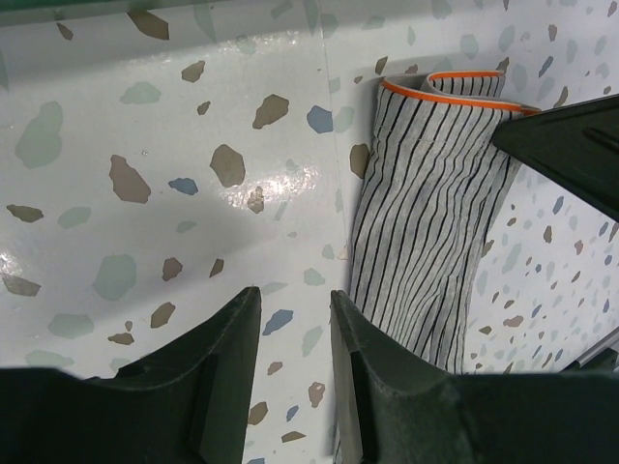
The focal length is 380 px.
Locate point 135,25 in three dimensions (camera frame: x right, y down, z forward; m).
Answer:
(-0.064, -0.074, 0.132)

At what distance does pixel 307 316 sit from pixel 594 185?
0.152 metres

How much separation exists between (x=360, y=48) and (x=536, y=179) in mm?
186

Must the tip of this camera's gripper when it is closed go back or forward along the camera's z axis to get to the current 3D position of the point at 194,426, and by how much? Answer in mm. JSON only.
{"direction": "back", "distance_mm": 85}

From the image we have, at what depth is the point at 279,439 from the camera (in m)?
0.235

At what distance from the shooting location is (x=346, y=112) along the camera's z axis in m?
0.185

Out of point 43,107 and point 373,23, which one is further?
point 373,23

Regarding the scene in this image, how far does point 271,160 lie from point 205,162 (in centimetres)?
3.0

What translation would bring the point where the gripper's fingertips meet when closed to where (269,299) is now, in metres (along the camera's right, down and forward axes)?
(-0.016, 0.009, 0.049)

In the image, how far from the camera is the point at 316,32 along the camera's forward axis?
0.165 m

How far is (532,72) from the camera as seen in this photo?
0.243 m

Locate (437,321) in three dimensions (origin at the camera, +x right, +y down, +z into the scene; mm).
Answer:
(81, 57, 250)

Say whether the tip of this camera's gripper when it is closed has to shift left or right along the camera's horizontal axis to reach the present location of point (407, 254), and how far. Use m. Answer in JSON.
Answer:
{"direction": "right", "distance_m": 0.062}

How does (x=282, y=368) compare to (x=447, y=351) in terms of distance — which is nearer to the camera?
(x=282, y=368)

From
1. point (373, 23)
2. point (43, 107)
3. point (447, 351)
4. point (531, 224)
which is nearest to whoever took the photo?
point (43, 107)

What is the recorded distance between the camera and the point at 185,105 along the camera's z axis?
14.8 centimetres

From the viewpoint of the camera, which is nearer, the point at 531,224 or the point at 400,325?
the point at 400,325

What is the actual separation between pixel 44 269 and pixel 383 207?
0.511 feet

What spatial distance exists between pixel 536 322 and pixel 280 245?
29.4 centimetres

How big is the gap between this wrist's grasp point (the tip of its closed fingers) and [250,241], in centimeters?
4.6

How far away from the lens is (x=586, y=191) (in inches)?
6.35

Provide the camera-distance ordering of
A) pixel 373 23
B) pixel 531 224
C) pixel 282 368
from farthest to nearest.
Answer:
1. pixel 531 224
2. pixel 282 368
3. pixel 373 23

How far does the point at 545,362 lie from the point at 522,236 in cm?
18.6

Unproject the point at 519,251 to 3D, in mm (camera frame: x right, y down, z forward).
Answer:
(165, 13, 303)

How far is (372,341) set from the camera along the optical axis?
0.091 metres

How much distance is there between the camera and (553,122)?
0.165 meters

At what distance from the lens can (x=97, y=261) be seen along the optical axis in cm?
15.0
